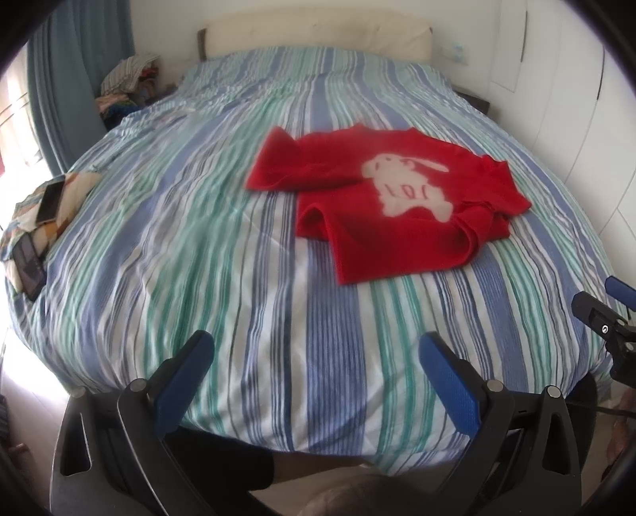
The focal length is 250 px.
[request] Estimate depth: the spot at pixel (137, 349). (Unit: centimetres) Round it.
[reply] about 20 cm
[request] Please compare the spot at pixel (246, 219) and the spot at pixel (378, 170) and say which is nearer to the camera.
[reply] the spot at pixel (246, 219)
[request] i need the depth for the spot at pixel (511, 236)
(Unit: centimetres) Round it.
[reply] about 31 cm
[request] Is the spot at pixel (430, 457) nearer the camera than the spot at pixel (305, 77) is? (Y/N)
[reply] Y
[request] How far from the spot at pixel (305, 77) is the spot at pixel (246, 219), in centimetres? Round it.
[reply] about 115 cm
